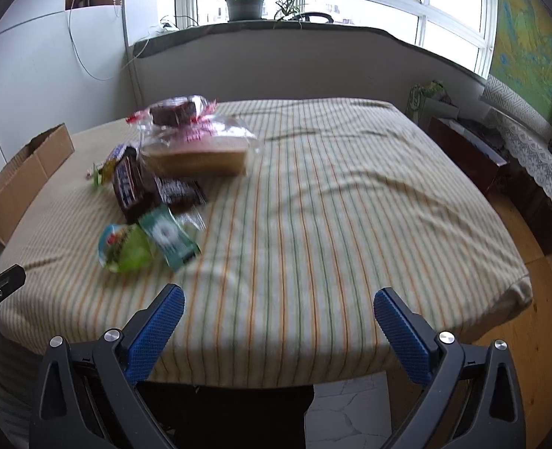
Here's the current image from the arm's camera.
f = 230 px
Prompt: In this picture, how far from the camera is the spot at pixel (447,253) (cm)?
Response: 15.1 cm

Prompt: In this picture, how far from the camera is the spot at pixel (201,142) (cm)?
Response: 18.4 cm

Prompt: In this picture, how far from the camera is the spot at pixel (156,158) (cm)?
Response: 16.9 cm

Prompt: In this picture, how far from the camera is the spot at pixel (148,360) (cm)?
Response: 6.6 cm

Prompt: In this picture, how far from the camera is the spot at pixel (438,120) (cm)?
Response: 57.4 cm

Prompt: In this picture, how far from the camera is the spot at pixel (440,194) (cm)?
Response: 19.7 cm

